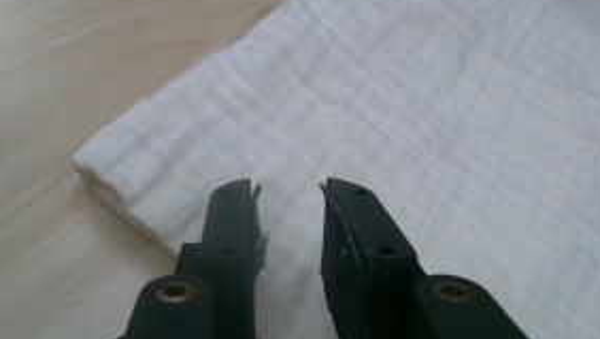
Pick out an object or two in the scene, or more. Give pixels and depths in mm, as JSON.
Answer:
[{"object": "cloth", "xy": [456, 114], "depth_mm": 185}]

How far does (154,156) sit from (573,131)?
0.539 feet

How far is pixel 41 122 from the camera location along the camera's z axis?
0.127 m

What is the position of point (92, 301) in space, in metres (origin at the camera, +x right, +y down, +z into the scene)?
(-0.050, 0.032, 0.104)

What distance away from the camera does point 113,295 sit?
107 millimetres

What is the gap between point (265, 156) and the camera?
0.448ft

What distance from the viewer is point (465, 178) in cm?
16.6

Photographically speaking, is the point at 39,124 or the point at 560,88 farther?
the point at 560,88

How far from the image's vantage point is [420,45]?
202mm

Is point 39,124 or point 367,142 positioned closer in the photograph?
point 39,124

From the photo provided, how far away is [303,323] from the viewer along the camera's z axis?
9.7 cm

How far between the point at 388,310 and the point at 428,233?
67mm

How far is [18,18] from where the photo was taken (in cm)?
14.7

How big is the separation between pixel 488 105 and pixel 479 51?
32 mm

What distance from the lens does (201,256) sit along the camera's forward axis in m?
0.075

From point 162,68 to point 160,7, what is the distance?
1.27 inches

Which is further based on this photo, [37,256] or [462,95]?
[462,95]

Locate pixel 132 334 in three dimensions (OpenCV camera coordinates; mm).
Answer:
(-23, 22, 59)
